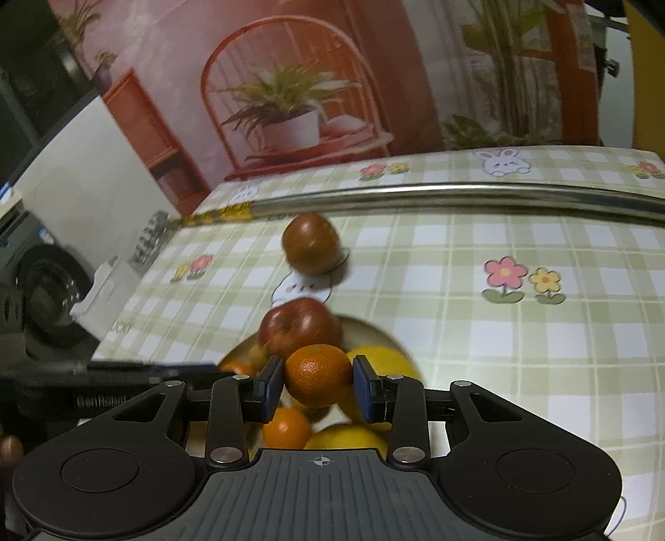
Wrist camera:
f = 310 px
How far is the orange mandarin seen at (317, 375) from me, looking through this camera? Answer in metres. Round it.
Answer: 0.13
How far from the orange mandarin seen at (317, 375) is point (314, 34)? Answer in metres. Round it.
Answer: 0.64
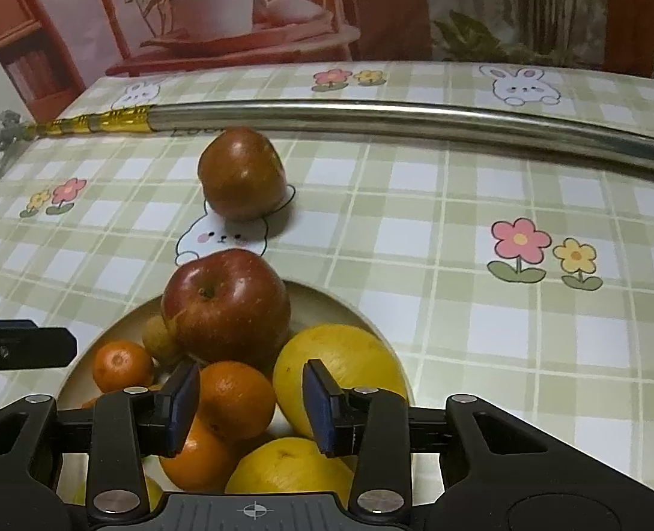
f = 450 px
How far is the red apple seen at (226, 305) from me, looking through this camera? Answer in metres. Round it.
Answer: 0.21
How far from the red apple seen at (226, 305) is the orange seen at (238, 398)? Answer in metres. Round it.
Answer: 0.05
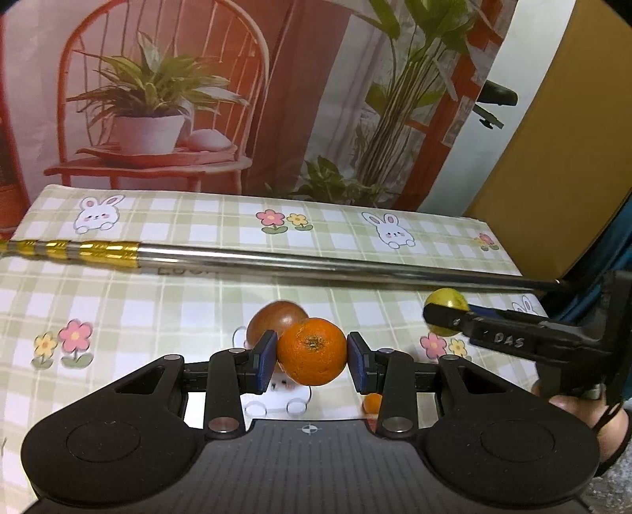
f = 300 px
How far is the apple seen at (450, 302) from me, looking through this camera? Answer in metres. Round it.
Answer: 0.25
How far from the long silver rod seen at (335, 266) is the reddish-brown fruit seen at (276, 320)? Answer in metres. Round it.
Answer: 0.13
